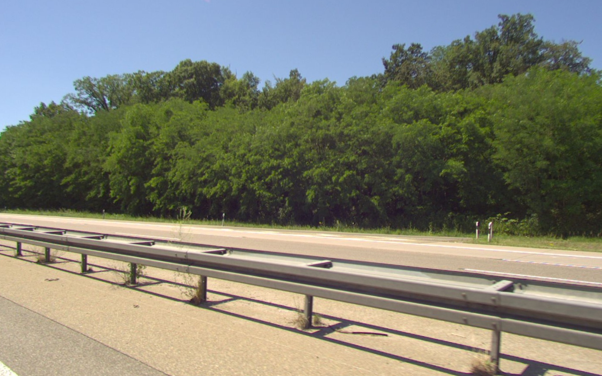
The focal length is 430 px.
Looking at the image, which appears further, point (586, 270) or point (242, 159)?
point (242, 159)

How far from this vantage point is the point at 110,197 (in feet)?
179

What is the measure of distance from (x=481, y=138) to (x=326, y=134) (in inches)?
515

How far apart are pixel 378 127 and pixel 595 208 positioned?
18.7 meters

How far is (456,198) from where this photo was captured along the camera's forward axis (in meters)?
40.1

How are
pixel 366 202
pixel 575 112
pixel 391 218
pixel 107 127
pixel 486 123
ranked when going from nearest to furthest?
pixel 575 112 < pixel 486 123 < pixel 391 218 < pixel 366 202 < pixel 107 127

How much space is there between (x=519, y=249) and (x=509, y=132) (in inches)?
759

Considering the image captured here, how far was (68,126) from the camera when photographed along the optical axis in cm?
6853

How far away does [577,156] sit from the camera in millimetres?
34944

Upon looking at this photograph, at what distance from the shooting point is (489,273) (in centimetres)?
998

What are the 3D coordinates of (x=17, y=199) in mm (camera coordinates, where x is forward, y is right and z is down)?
(74502, -49612, 1904)

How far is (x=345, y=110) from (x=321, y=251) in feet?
88.0

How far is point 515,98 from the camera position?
34624 mm

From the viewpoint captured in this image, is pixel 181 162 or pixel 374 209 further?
pixel 181 162

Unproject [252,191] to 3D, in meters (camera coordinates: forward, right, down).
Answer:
(43.98, -4.96, 0.41)

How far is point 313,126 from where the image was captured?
41.0 meters

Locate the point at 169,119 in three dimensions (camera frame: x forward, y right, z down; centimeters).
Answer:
(5677, -1740, -876)

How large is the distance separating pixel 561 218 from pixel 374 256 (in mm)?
28615

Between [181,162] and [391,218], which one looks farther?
[181,162]

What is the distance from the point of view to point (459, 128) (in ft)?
122

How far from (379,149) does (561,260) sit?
25.5m

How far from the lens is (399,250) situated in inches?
641

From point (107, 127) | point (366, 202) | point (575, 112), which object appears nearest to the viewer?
point (575, 112)
